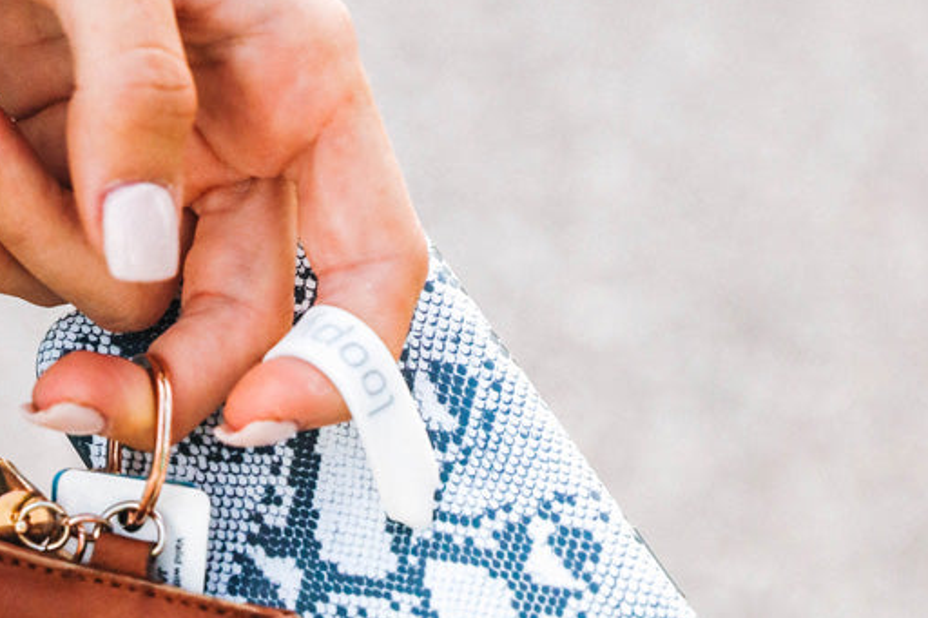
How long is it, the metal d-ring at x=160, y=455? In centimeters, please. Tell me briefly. Physically, the metal d-ring at x=160, y=455 is about 3.2cm in length.
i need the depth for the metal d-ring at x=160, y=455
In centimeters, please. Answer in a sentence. The metal d-ring at x=160, y=455 appears at a camera distance of 57.6cm.
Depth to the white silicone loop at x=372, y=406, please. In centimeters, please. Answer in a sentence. The white silicone loop at x=372, y=406 appears at a camera distance of 57.2cm.
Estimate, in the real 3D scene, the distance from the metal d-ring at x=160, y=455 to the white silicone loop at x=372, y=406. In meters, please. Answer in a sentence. A straight line from the metal d-ring at x=160, y=455 to the white silicone loop at x=372, y=406 would be 0.039m long.
